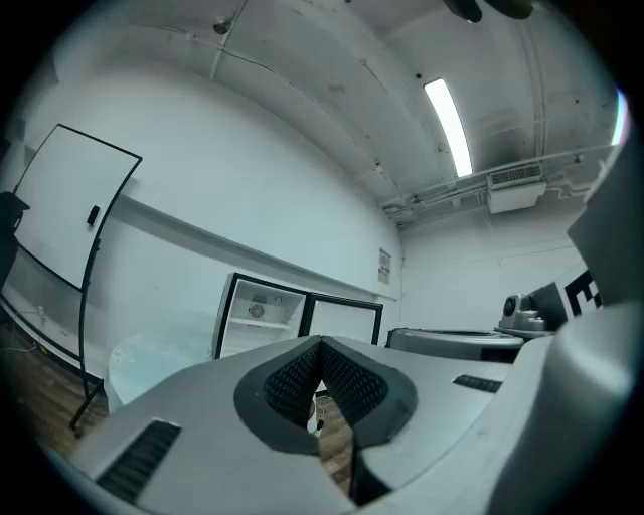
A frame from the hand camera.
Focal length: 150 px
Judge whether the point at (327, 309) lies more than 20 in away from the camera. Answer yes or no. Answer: Yes.
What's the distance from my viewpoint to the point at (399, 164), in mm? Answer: ~1856 mm.
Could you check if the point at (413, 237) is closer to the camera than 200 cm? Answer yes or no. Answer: No.
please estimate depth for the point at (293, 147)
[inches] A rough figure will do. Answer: ~59 in.
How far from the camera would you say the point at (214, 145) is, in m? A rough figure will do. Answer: ~0.97 m.
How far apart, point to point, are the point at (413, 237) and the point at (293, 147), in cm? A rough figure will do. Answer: ~267 cm.
